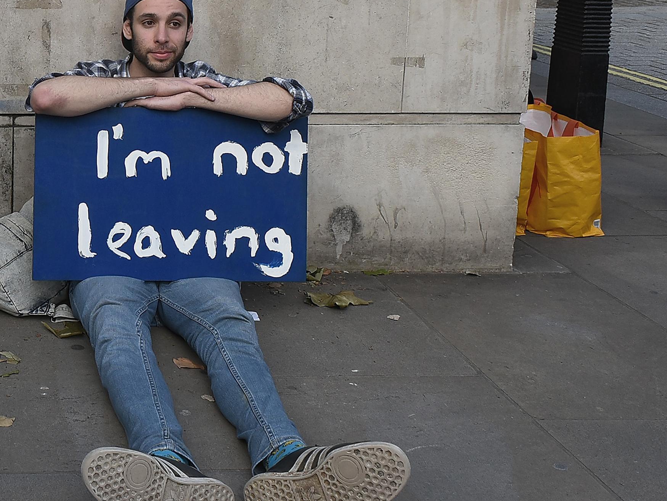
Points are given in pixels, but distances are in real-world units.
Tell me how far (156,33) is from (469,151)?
1.78 metres

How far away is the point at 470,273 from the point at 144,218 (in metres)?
1.89

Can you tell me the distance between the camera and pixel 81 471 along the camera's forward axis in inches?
103

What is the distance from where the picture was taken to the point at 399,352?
4126mm

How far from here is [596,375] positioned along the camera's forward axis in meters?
4.01

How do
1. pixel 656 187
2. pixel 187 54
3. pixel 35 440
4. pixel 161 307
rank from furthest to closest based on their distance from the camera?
pixel 656 187, pixel 187 54, pixel 161 307, pixel 35 440

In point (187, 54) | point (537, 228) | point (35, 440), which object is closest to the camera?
point (35, 440)

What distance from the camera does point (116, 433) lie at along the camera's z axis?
3.28 m

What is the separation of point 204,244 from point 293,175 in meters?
0.49

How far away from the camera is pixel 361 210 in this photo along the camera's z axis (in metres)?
4.99

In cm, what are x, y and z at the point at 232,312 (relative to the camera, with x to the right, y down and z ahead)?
(-37, 23, 361)

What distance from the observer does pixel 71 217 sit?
4.06m

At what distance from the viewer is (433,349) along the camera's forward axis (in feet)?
13.7

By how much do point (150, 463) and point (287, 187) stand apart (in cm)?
180

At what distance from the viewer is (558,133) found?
6.18 metres

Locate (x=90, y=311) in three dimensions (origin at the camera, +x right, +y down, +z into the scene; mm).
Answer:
(-903, 226, 3600)

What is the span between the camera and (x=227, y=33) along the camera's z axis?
15.2 feet

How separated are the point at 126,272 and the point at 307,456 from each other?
4.92ft

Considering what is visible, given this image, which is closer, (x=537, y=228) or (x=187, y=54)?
(x=187, y=54)

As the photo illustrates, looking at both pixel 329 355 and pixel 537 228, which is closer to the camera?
pixel 329 355

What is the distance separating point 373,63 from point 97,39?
52.3 inches

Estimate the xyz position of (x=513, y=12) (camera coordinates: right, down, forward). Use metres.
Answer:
(0.89, -1.18, 4.85)

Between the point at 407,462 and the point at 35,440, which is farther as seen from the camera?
the point at 35,440
